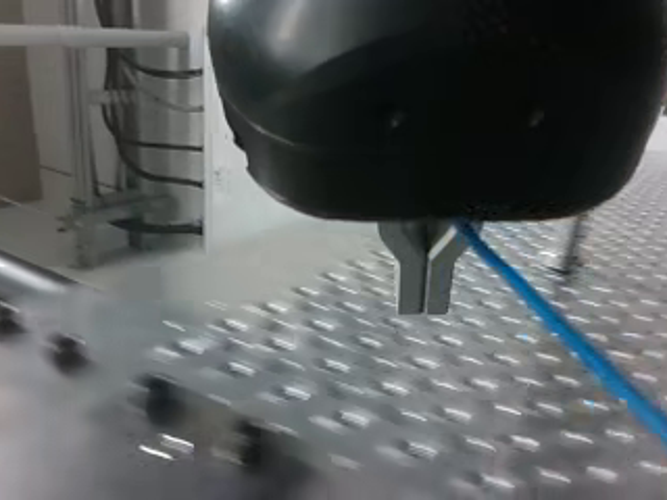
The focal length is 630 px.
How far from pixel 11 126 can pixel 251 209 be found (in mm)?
1240

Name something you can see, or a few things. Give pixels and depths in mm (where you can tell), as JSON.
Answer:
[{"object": "perforated table", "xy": [657, 313], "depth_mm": 250}, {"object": "blue cable", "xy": [593, 359]}]

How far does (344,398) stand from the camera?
0.174 m

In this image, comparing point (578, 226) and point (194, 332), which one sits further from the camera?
point (578, 226)

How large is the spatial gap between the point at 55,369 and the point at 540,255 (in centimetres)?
22.4

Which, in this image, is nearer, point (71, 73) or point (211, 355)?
point (211, 355)

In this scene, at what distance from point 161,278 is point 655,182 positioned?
0.436m

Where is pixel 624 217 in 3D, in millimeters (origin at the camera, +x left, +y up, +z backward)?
(-185, 21, -394)

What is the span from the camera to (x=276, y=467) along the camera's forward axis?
0.138 meters

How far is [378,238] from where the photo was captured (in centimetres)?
31.2

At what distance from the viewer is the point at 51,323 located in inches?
8.00

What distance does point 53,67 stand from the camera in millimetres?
2299

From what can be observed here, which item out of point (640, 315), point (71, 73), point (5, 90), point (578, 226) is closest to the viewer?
point (640, 315)

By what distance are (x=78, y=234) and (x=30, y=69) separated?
2.696ft

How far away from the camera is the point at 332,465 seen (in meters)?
0.147

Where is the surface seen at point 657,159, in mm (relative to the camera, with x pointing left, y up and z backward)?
(-330, 93, -630)

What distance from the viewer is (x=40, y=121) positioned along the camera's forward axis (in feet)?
7.963

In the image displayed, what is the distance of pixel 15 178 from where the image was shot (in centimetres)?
245.9
